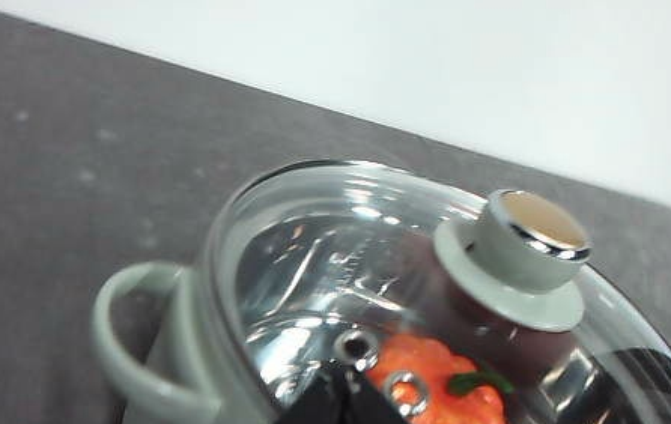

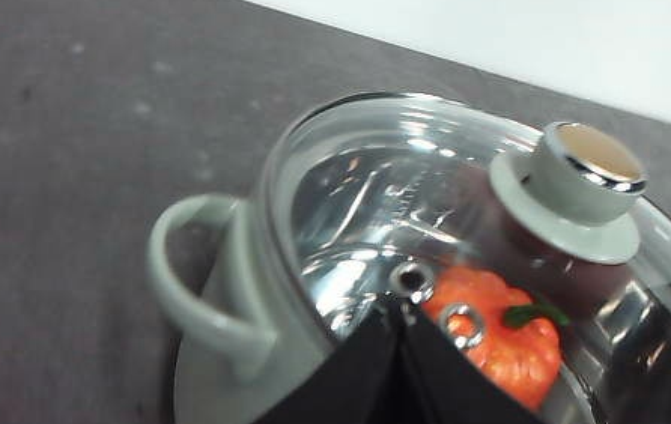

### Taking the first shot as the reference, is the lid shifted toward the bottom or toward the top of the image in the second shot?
toward the top

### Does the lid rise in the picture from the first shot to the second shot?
yes

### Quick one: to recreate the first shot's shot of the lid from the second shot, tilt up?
yes

